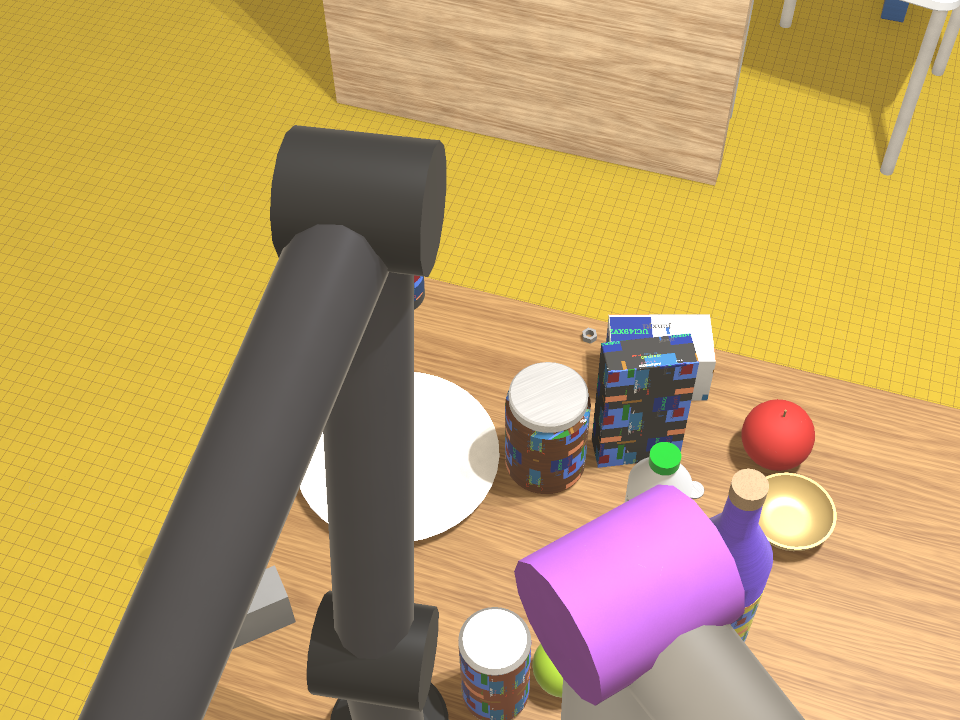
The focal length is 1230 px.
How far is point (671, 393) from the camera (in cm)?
126.7
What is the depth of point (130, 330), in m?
2.47
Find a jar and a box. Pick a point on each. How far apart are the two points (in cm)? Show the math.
Jar: pixel (546, 427), depth: about 124.3 cm
Box: pixel (642, 396), depth: about 126.5 cm
Offset in the image plane: about 10.4 cm
Depth offset = 126.5 - 124.3 = 2.2 cm
Distance = sqrt(offset in the image plane^2 + depth offset^2) = sqrt(10.4^2 + 2.2^2) = 10.6 cm
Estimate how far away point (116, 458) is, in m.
2.29
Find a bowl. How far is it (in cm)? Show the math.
Position in the image: (796, 512)
Opposite edges: (792, 550), (804, 476)
Size in the image = sqrt((804 - 792)^2 + (550 - 476)^2) = 75 px
Physical size: about 8.3 cm
Distance = focal length * physical size / size in the image = 1230 * 8.3 / 75 = 136.1 cm
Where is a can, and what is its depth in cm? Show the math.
Position in the image: (495, 663)
Opposite edges: (460, 663), (529, 663)
Size in the image = 529 - 460 = 69 px
Physical size: about 6.2 cm
Distance = focal length * physical size / size in the image = 1230 * 6.2 / 69 = 110.5 cm
